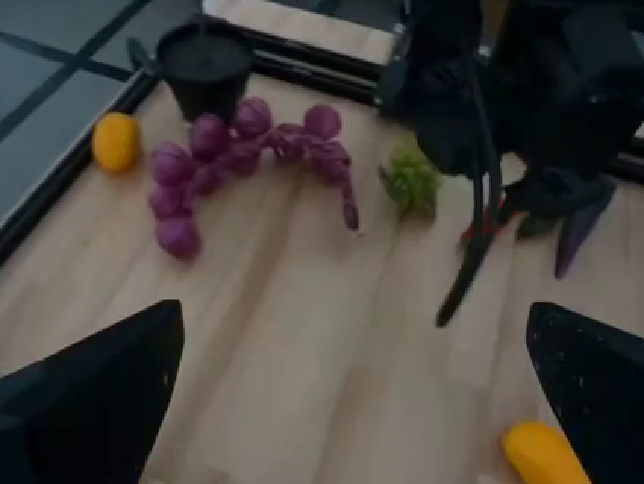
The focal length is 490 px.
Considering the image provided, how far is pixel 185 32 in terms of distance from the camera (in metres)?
0.627

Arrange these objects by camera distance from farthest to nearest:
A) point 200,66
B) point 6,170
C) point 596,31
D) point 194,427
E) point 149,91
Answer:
point 6,170
point 149,91
point 200,66
point 194,427
point 596,31

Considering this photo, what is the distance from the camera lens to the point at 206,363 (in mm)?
479

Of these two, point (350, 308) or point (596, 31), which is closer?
point (596, 31)

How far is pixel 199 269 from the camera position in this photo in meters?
0.538

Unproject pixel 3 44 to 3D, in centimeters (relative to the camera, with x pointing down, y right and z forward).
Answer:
(-83.8, -135.4, 205.6)

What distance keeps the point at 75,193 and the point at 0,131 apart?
151.3 centimetres

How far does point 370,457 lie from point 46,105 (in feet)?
6.366

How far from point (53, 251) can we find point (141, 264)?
0.328 ft

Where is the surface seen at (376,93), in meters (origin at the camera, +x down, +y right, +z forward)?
(-0.212, 0.078, 0.701)

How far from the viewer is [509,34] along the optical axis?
0.325 metres

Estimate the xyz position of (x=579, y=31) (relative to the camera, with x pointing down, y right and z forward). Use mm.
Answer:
(-119, 145, 276)

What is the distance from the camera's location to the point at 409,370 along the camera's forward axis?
1.615ft

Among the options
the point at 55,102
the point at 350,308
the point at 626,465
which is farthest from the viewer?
the point at 55,102

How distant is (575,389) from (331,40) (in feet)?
2.587

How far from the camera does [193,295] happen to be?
1.707ft

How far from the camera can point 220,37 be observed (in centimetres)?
63.3

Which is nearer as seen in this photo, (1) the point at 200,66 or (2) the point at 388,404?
(2) the point at 388,404

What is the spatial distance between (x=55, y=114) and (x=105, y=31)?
568mm

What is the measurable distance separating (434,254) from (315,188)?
0.544 feet

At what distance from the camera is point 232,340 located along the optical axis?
0.495m

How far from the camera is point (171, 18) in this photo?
226.1 cm

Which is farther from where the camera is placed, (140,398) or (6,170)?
(6,170)
